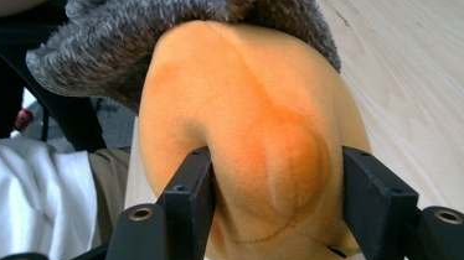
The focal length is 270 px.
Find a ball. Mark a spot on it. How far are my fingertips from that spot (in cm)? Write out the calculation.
Where the fingertips would meet: pixel (271, 161), depth ≈ 11.2 cm
Ball: pixel (261, 121), depth ≈ 8.3 cm
Forward = object depth - fingertip depth = 8.3 - 11.2 = -2.9 cm
Right of the fingertips ≈ -0.6 cm
Down from the fingertips ≈ -1.4 cm
Total distance = sqrt(forward^2 + right^2 + down^2) = sqrt((-2.9)^2 + (-0.6)^2 + (-1.4)^2) = 3.3 cm
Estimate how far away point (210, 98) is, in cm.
8.8
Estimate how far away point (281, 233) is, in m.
0.087
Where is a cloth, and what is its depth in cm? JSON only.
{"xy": [142, 35], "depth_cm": 12.4}
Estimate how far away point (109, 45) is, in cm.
12.8
